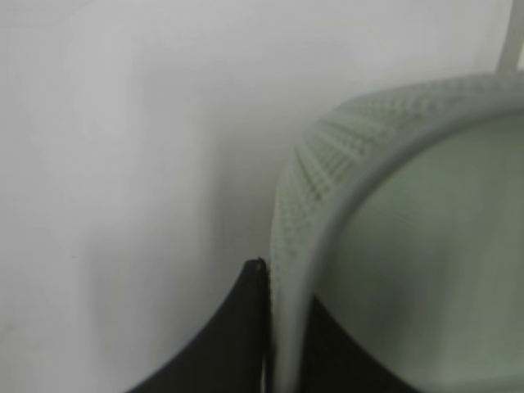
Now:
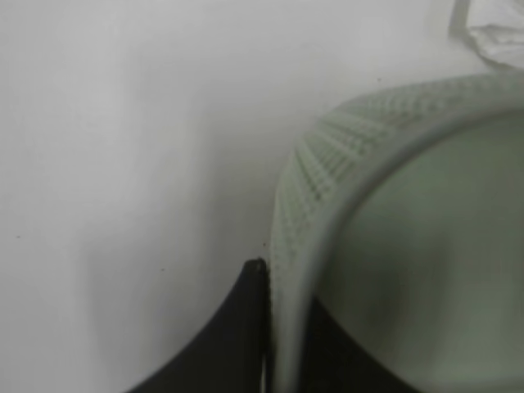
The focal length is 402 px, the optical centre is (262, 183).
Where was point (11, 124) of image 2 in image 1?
[76, 149]
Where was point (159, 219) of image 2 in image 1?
[208, 242]
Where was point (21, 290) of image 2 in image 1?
[73, 306]
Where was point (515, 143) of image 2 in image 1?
out of view
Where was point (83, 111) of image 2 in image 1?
[145, 139]
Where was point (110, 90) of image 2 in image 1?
[172, 120]
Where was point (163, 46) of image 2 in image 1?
[224, 80]
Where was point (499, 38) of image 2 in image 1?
out of view
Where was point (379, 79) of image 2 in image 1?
hidden
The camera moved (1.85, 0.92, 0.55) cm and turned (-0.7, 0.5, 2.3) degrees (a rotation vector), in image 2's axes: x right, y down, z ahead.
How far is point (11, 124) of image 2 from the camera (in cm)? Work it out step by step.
In image 1: (76, 149)
Lens distortion: small
With the camera's turn undone = (76, 149) rotated by (0.7, -0.5, -2.3) degrees = (70, 152)
Disparity in x = 70 - 11 = 59 px
Pixels from centre = 70 - 262 = -192 px
Depth = (focal length * move right - pixels from centre * move ahead) / disparity = (402 * 1.85 - (-192) * 0.55) / 59 = (743.7 - (-105.6)) / 59 = 849.3 / 59 = 14.4 cm
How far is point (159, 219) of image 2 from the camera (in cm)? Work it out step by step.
In image 1: (208, 242)
Lens distortion: small
With the camera's turn undone = (208, 242) rotated by (0.7, -0.5, -2.3) degrees = (207, 239)
Disparity in x = 207 - 159 = 48 px
Pixels from centre = 207 - 262 = -55 px
Depth = (focal length * move right - pixels from centre * move ahead) / disparity = (402 * 1.85 - (-55) * 0.55) / 48 = (743.7 - (-30.25)) / 48 = 773.95 / 48 = 16.1 cm
